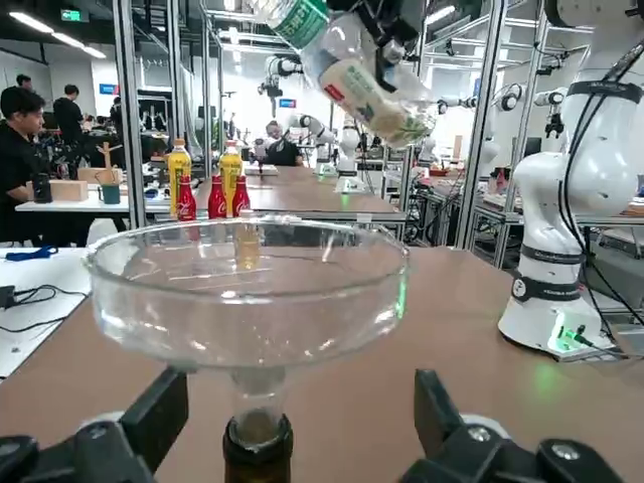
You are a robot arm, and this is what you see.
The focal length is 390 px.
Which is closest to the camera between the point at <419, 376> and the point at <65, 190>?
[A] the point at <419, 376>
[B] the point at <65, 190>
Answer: A
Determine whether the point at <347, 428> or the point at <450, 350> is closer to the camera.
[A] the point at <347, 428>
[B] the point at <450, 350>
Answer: A
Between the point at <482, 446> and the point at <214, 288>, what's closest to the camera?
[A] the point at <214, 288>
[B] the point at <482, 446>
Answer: B
